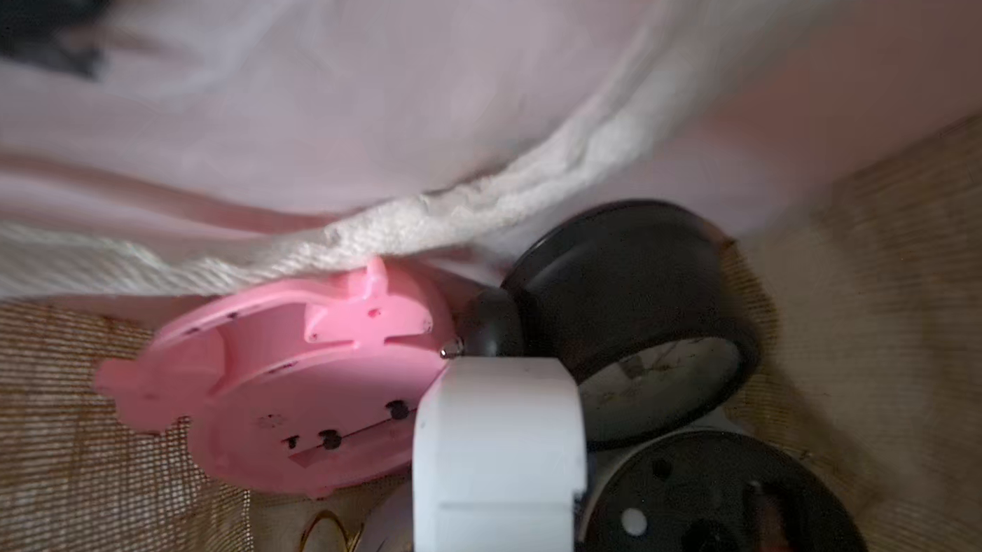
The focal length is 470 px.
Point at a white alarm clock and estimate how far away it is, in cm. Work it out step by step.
Pixel: (496, 525)
Endpoints: (414, 544), (573, 546)
Apparent span = √((573 - 414)² + (546 - 544)²) = 159 px
True span ≈ 2.6 cm
Distance from the camera = focal length × true span / apparent span = 470 × 2.6 / 159 = 7.7 cm
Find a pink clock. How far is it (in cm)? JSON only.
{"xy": [295, 394], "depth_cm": 14.9}
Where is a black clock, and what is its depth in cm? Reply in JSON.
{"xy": [639, 329], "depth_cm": 13.8}
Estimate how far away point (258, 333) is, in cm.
13.4
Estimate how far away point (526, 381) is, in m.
0.085
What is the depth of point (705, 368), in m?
0.164
